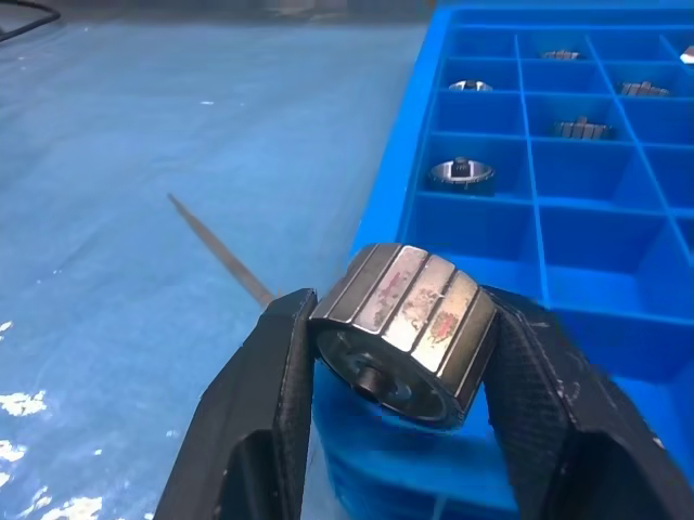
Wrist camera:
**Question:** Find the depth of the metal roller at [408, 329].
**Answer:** About 0.074 metres.

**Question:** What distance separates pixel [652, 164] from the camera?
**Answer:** About 0.202 metres.

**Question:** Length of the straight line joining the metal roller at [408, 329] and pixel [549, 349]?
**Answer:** About 0.023 metres.

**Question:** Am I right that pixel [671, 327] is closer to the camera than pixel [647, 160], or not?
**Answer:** Yes.

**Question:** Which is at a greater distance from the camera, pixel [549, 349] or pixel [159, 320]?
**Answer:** Pixel [159, 320].

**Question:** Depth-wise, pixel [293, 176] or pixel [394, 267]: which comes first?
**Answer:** Pixel [394, 267].

